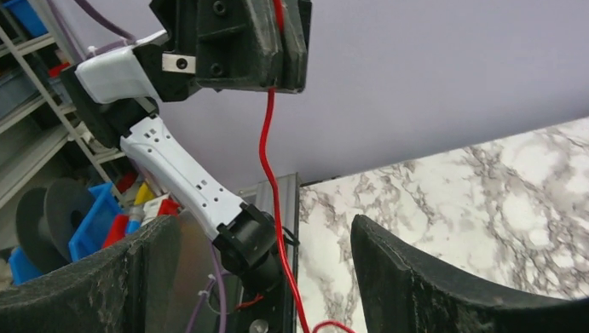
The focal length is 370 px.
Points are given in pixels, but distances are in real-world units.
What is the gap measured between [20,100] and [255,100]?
211.8cm

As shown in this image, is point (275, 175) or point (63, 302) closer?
point (63, 302)

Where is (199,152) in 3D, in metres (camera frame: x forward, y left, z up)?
(0.815, 0.211, 0.030)

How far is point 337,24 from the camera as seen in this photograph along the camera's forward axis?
2.158 ft

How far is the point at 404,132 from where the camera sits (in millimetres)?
769

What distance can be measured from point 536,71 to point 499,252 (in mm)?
376

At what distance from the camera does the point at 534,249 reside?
508mm

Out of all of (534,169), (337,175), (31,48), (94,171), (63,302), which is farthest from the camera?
(94,171)

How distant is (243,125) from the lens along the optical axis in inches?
30.44

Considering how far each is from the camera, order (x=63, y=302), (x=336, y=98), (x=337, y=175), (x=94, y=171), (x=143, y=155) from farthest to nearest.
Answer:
(x=94, y=171), (x=337, y=175), (x=336, y=98), (x=143, y=155), (x=63, y=302)

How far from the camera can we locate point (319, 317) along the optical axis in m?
0.525

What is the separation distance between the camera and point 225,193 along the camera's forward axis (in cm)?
52.6

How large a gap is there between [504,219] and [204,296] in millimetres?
491

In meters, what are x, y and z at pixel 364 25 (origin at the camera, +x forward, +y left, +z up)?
(0.658, -0.122, 0.248)

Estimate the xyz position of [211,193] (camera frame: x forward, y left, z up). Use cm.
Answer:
(51.8, 11.7, -3.9)

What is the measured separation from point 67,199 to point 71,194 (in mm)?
16

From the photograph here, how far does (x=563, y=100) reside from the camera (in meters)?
0.723

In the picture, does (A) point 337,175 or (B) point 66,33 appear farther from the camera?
(A) point 337,175

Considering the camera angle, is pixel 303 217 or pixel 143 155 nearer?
pixel 143 155

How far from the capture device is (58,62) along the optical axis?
2.107 meters

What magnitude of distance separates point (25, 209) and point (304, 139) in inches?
22.53

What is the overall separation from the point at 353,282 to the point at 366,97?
0.358 metres

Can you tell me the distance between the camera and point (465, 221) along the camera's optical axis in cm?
58.1
